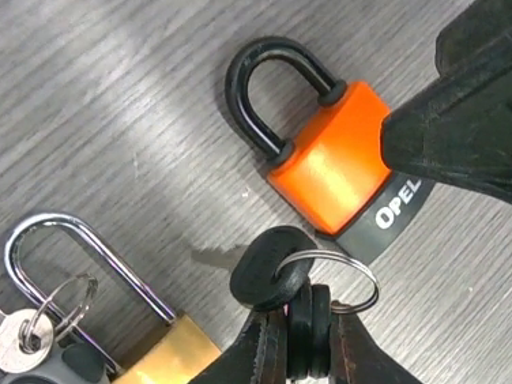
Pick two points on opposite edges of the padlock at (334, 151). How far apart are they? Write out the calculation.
Actual size ≈ 7.2 cm
Edge pixels: (242, 48), (404, 228)
Size in the image = sqrt((404 - 242)^2 + (228 - 48)^2) = 242 px
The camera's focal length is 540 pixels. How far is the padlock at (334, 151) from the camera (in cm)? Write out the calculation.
Depth = focal length * actual size / size in the image = 540 * 7.2 / 242 = 16.1 cm
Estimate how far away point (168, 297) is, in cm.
16.1
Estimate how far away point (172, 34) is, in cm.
14.7
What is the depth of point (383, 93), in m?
0.185
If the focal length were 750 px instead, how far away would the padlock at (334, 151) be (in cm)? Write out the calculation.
Depth = focal length * actual size / size in the image = 750 * 7.2 / 242 = 22.3 cm
